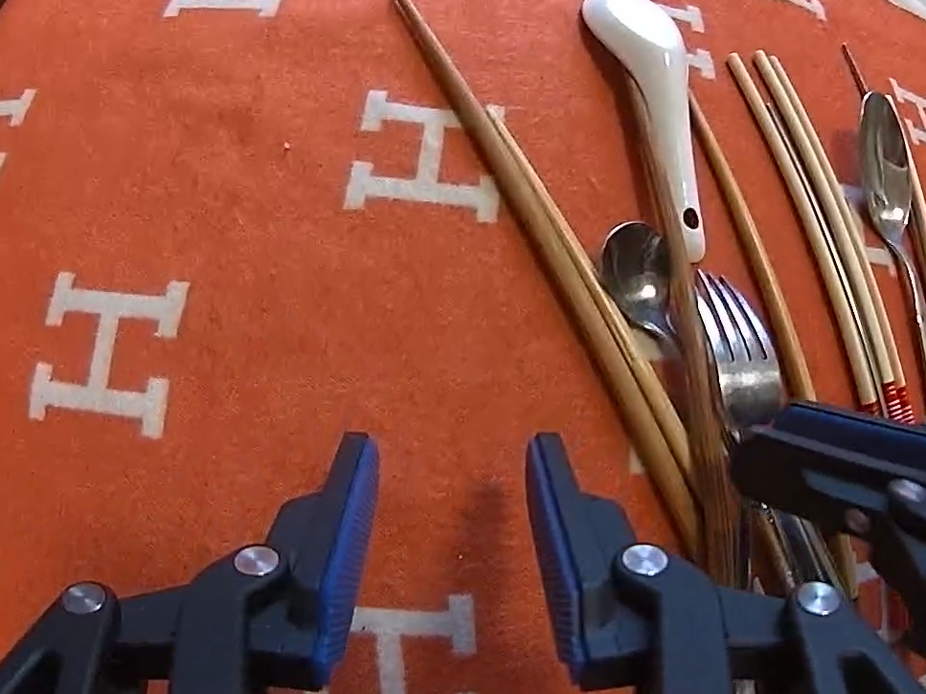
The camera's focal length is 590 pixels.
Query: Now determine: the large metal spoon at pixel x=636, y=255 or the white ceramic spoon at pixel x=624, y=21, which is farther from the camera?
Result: the white ceramic spoon
